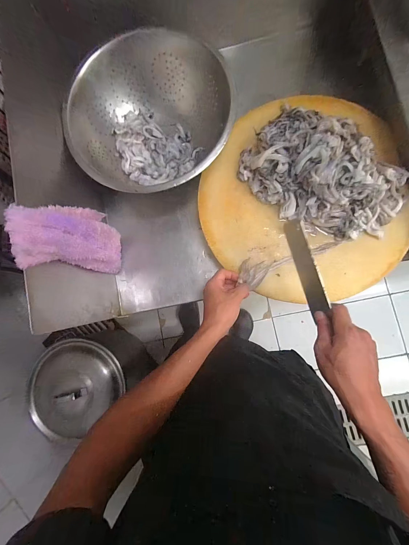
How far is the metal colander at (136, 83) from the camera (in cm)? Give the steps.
Edges: (62, 110), (234, 110)
Physical size ≈ 36.9 cm
Size in the image = 234 − 62 = 172 px
Focal length ≈ 230 px
Distance = focal length × physical size / size in the image = 230 × 36.9 / 172 = 49.3 cm
